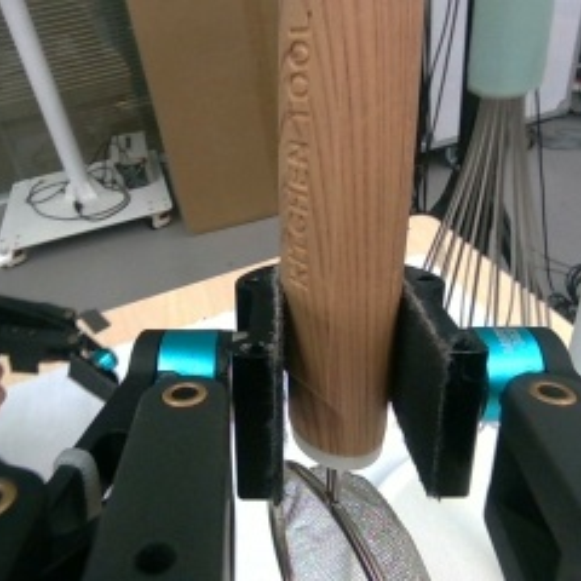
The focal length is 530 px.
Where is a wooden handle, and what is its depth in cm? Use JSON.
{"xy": [349, 42], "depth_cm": 7.7}
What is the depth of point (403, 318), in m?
0.095
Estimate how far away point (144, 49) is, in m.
1.607
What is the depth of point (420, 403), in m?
0.086
